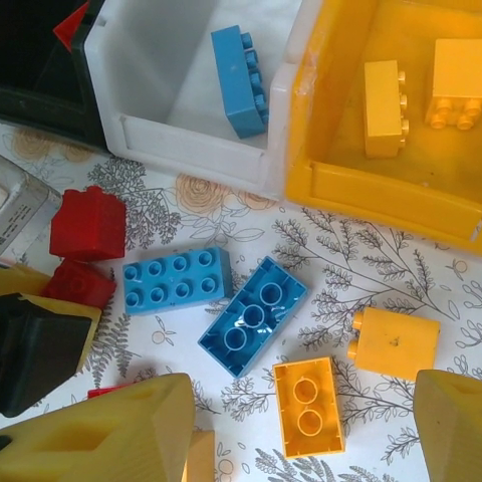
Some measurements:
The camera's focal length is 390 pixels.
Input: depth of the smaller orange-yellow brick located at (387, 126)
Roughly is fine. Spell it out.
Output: Twenty-two centimetres.
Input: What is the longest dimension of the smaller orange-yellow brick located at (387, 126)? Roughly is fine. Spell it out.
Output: Six centimetres.
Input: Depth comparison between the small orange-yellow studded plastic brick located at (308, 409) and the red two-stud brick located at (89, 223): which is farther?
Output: The red two-stud brick.
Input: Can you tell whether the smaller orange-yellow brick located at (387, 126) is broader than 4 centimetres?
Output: No.
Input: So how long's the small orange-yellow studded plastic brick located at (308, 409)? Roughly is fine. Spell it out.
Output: Five centimetres.
